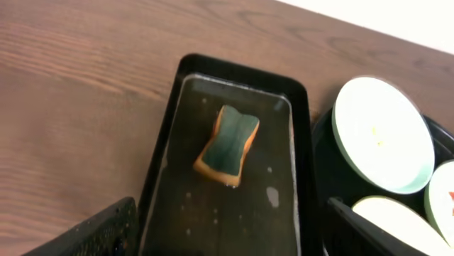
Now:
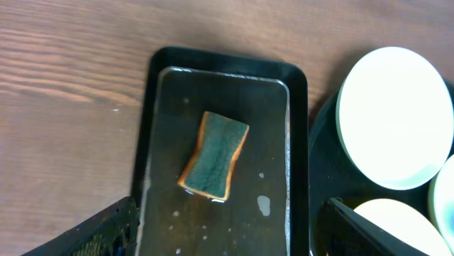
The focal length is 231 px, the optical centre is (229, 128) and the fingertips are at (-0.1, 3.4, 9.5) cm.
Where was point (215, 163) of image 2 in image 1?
[230, 147]
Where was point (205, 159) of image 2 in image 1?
[221, 142]
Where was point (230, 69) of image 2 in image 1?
[244, 81]
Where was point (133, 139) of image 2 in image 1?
[154, 126]
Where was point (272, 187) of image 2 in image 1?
[279, 181]
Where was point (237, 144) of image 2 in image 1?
[250, 132]
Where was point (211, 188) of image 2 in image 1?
[226, 167]
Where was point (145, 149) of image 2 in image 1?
[165, 133]
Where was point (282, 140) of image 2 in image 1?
[287, 143]
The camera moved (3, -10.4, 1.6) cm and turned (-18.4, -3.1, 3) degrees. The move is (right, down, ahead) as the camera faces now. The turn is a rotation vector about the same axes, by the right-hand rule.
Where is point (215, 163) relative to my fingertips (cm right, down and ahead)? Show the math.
In image 1: (230, 147)
Lens distortion: small
Corrected for the turn = (230, 147) rotated by (18.4, 3.1, -3) degrees = (242, 71)
Parallax in y = 71 − 163 = -92 px
Pixels from centre = 71 − 128 = -57 px
Depth = (focal length × move down − pixels from centre × move ahead) ÷ parallax = (231 × (-10.4) − (-57) × 1.6) ÷ (-92) = (-2402.4 − (-91.2)) ÷ (-92) = -2311.2 ÷ (-92) = 25.1 cm
Right of the camera = (x − centre x) × depth ÷ focal length = (215 − 229) × 25.1 ÷ 231 = -1.5 cm
Down from the camera = (y − centre y) × depth ÷ focal length = (163 − 128) × 25.1 ÷ 231 = 3.8 cm
From the fingertips = (right, down, depth) − fingertips = (-1.5, 3.8, 25.1) − (-0.1, 3.4, 9.5) = (-1.4, 0.4, 15.6) cm
Between the fingers? no
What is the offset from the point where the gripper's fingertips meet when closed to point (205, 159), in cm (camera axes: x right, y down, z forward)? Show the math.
In image 1: (221, 142)
Lens distortion: small
Corrected for the turn = (221, 142) rotated by (18.4, 3.1, -3) degrees = (232, 67)
Parallax in y = 67 − 159 = -92 px
Pixels from centre = 67 − 128 = -61 px
Depth = (focal length × move down − pixels from centre × move ahead) ÷ parallax = (231 × (-10.4) − (-61) × 1.6) ÷ (-92) = (-2402.4 − (-97.6)) ÷ (-92) = -2304.8 ÷ (-92) = 25.1 cm
Right of the camera = (x − centre x) × depth ÷ focal length = (205 − 229) × 25.1 ÷ 231 = -2.6 cm
Down from the camera = (y − centre y) × depth ÷ focal length = (159 − 128) × 25.1 ÷ 231 = 3.4 cm
From the fingertips = (right, down, depth) − fingertips = (-2.6, 3.4, 25.1) − (-0.1, 3.4, 9.5) = (-2.5, 0.0, 15.6) cm
Between the fingers? no
